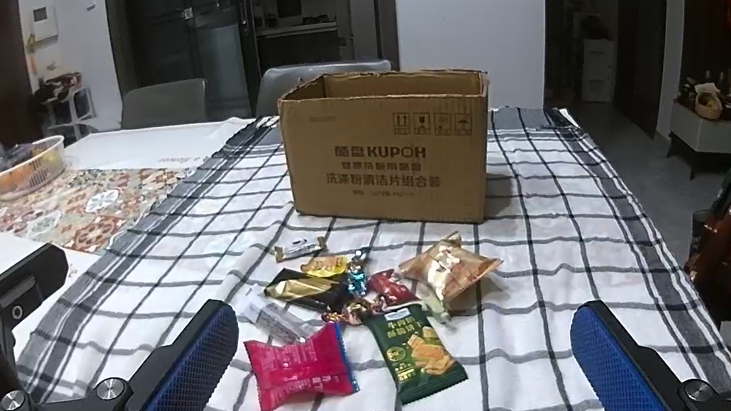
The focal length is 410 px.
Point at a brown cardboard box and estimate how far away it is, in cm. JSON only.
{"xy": [374, 145], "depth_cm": 44.5}
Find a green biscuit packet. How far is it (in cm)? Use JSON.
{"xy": [422, 368], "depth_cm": 27.9}
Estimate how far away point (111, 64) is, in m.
1.76
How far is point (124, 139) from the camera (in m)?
0.95
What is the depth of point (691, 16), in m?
1.93
